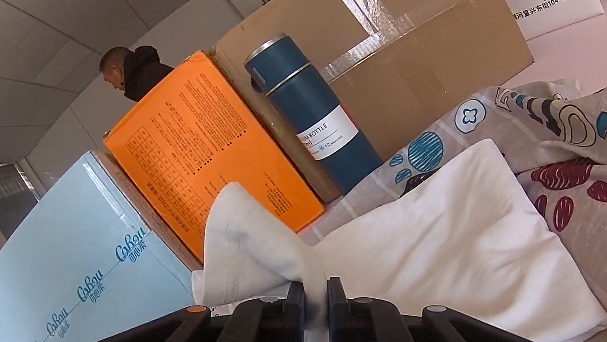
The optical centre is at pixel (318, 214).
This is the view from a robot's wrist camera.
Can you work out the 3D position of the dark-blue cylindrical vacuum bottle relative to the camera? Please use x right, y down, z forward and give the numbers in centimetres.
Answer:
(-3.7, -15.1, 34.4)
